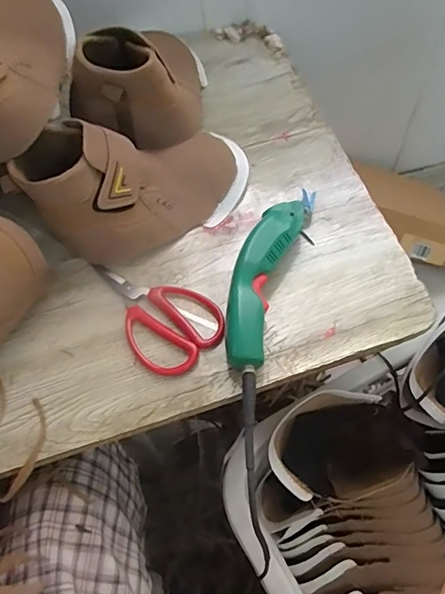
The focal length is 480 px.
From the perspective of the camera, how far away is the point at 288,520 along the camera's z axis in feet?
2.043

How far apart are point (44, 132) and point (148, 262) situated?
0.170 metres

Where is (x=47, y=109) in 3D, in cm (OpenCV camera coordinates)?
(-18.1, -19.5, 54.2)

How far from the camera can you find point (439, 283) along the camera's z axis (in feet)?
3.520

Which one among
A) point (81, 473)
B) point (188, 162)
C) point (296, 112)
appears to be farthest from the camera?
point (296, 112)

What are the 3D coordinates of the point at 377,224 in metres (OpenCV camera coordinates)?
(0.198, -0.089, 0.591)

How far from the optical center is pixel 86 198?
0.514 m

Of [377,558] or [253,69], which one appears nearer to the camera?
[377,558]

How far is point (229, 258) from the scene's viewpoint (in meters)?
0.575

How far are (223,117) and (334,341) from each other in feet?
1.266

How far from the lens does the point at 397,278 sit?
0.546m

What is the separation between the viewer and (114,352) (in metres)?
0.517

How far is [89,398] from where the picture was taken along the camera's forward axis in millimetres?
490

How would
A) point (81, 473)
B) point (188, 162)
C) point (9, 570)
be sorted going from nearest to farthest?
point (9, 570) → point (81, 473) → point (188, 162)

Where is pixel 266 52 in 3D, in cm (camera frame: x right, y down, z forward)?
(7.5, -38.8, 79.0)

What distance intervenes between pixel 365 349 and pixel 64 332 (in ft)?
1.063

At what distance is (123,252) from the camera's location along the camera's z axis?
564 millimetres

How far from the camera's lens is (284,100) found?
0.722 meters

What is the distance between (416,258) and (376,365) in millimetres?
500

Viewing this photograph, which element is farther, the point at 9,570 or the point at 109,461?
the point at 109,461

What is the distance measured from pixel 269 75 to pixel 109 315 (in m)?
0.467

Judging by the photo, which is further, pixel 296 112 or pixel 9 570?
pixel 296 112

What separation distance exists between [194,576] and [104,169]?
676 mm
